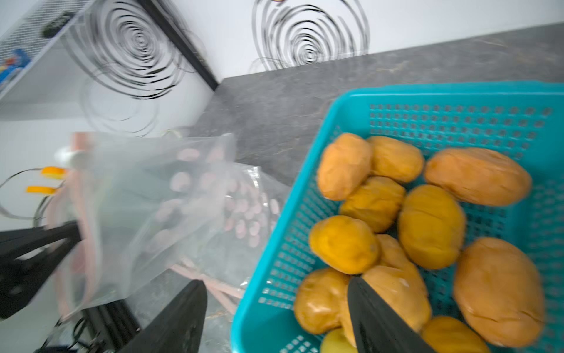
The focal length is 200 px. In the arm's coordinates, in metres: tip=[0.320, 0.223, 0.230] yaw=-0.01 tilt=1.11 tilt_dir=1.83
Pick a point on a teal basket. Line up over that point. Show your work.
Teal basket: at (504, 116)
Going straight down, the gripper lands at: (346, 303)
Error right in the image ≈ 0.194 m
Error up in the image ≈ 0.154 m
Image right, in the arm's axes = (cos(yaw), sin(yaw)) = (cos(-0.01), sin(-0.01)) = (1.000, -0.010)
Image up, in the arm's axes = (-sin(yaw), cos(yaw)) = (0.010, 1.000)
Move = error right × image right + error up × image up = 0.194 × (1.000, -0.010) + 0.154 × (0.010, 1.000) = (0.196, 0.152) m
Goal = tip + move = (0.320, 0.223) + (0.196, 0.152) = (0.516, 0.375) m
Length of the move = √(0.196² + 0.152²) = 0.248 m
Already lined up (within 0.02 m)? 0.248 ≥ 0.02, so no
